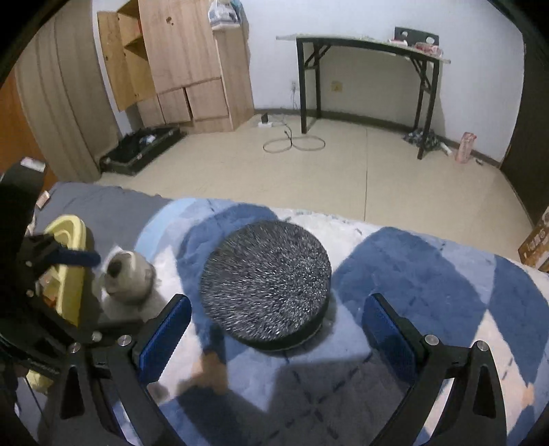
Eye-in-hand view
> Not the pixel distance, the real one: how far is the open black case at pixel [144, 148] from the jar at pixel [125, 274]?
60.3 inches
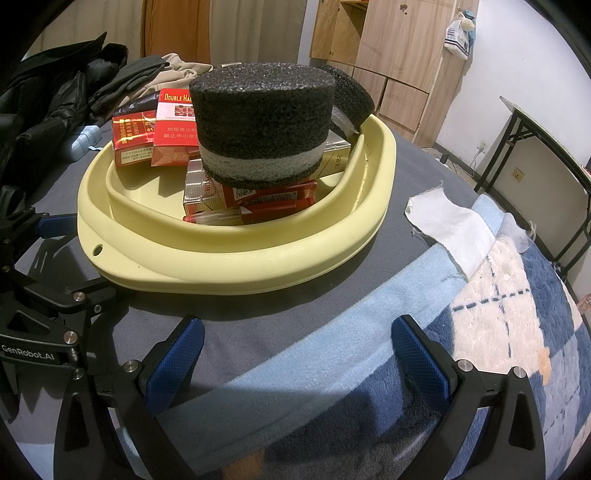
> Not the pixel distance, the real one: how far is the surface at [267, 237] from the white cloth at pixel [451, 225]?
6.7 inches
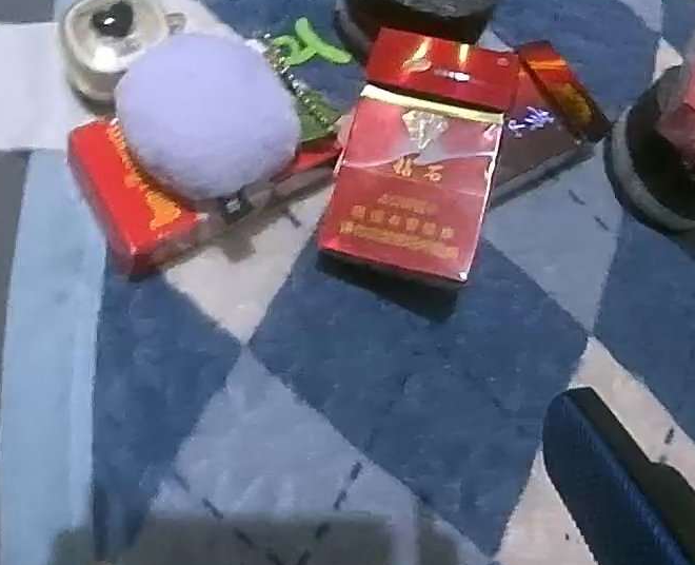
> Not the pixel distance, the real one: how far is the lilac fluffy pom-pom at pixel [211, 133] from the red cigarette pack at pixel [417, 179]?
3.0 inches
